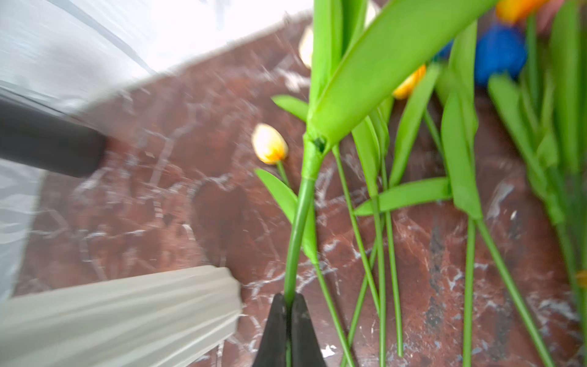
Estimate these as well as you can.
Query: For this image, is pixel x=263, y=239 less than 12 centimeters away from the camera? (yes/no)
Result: no
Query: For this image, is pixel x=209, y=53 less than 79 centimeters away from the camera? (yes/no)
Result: yes
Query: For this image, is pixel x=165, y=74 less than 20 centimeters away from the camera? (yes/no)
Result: no
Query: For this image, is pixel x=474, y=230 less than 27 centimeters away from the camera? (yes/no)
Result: yes
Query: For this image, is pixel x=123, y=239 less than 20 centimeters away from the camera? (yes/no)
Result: no
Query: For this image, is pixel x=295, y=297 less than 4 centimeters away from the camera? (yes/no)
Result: no
